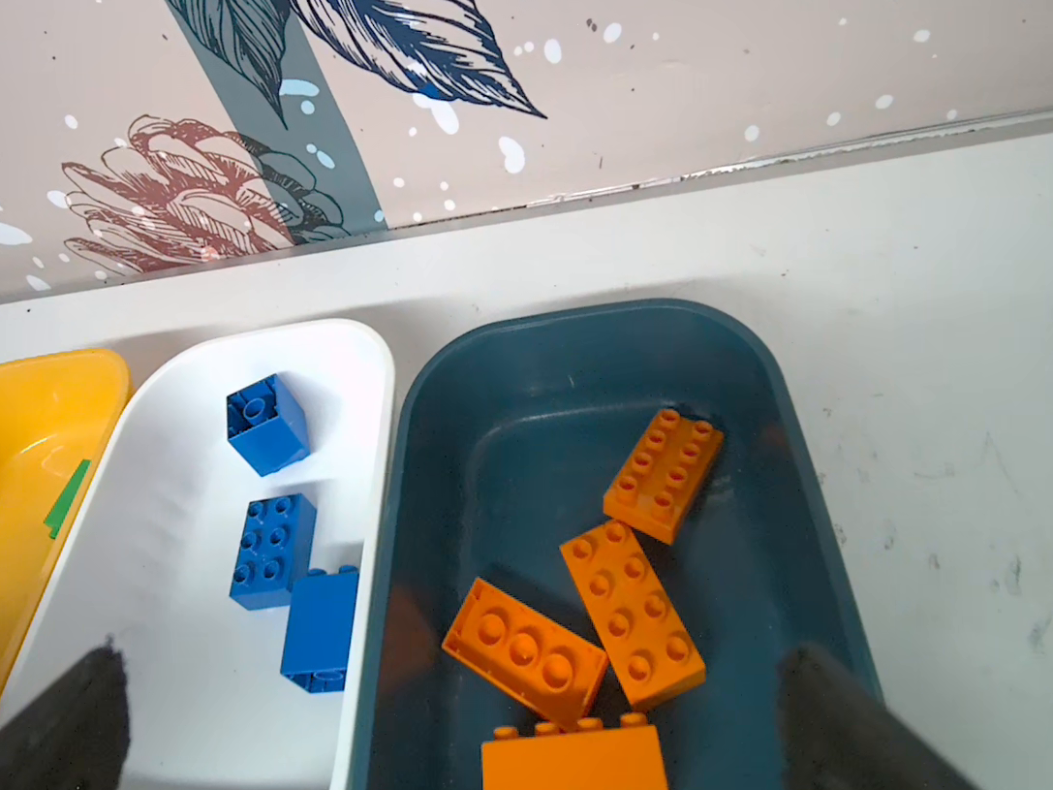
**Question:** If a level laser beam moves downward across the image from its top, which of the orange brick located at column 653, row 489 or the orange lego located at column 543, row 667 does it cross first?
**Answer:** the orange brick

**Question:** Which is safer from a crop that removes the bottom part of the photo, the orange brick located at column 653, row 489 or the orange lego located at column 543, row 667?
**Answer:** the orange brick

